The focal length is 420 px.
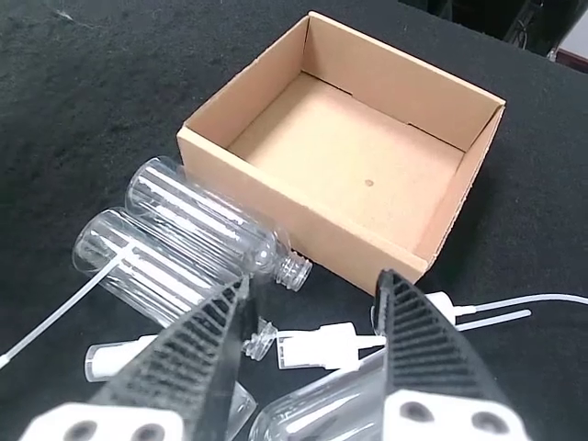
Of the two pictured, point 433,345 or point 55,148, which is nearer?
point 433,345

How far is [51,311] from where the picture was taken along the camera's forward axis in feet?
0.74

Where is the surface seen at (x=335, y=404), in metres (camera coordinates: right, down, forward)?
(0.023, 0.092, 0.204)

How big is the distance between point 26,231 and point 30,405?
9.8 cm

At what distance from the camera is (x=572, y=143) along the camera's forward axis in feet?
1.06

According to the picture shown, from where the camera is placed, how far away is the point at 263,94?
0.970 feet

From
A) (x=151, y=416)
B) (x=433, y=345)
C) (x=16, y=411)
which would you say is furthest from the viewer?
(x=16, y=411)

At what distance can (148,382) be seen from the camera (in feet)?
0.29

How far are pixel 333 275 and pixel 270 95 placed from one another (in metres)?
0.14

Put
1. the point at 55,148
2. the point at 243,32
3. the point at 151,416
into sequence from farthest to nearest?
the point at 243,32, the point at 55,148, the point at 151,416

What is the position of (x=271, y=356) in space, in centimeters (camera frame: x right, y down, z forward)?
(-0.9, 7.4, 22.3)

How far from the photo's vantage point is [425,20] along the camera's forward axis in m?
0.38

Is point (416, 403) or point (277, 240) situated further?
point (277, 240)

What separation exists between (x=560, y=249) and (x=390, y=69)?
165 mm

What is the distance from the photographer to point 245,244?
0.761 ft

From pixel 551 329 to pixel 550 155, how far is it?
138 millimetres

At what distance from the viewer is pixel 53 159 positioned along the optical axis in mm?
272

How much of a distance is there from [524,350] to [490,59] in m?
0.25

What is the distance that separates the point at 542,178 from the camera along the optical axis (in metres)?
0.30

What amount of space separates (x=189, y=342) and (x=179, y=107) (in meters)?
0.24

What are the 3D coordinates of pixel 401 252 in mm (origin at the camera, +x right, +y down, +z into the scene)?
(56, 17, 206)

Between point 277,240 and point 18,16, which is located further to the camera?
point 18,16

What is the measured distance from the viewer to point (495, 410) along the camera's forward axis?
7.8cm
